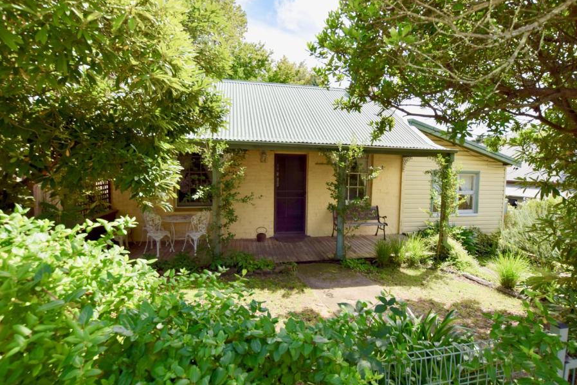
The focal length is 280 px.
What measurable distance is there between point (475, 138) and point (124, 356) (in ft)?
14.4

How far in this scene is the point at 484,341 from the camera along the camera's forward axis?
6.39ft

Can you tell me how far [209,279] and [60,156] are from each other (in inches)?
65.9

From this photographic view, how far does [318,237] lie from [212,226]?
11.9 ft

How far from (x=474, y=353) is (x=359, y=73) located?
2.67m

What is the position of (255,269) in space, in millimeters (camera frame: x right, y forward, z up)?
(-711, 6188, -1651)

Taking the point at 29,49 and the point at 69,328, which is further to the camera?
the point at 29,49

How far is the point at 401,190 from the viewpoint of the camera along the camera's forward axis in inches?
370

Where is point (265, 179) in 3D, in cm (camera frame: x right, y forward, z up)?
(-66, 851, 39)

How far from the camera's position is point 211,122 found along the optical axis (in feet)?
11.8

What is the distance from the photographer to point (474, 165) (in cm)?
993

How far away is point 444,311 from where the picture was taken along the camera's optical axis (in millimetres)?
4720

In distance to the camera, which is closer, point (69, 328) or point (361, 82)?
point (69, 328)

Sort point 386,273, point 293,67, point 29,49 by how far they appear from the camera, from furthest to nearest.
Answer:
point 293,67 → point 386,273 → point 29,49

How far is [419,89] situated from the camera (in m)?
2.94

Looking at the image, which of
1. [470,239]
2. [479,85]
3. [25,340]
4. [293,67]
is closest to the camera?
[25,340]

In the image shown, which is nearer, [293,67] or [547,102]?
[547,102]

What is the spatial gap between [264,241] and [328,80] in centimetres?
572

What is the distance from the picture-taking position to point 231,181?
635cm

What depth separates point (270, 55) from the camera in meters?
22.0

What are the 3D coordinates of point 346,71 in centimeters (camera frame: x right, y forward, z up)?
(65, 309, 135)

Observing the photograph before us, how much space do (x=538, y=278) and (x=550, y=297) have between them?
2596 mm

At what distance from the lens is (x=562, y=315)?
2.73 meters
